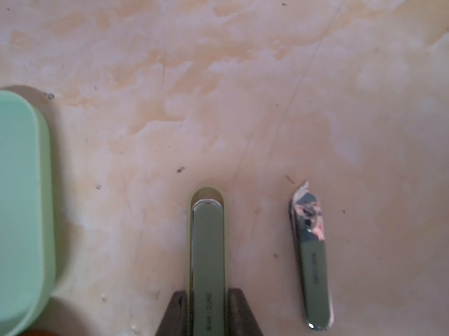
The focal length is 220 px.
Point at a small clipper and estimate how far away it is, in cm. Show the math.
Pixel: (304, 210)
Opposite edges: (297, 258), (325, 253)
Apparent size = √((325 - 297)² + (258 - 253)²) = 28 px
Real size ≈ 1.2 cm
Depth = focal length · real size / apparent size = 220 · 1.2 / 28 = 9.4 cm
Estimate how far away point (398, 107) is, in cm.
10.5
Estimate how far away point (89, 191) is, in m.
0.108
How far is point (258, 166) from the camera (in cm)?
10.6
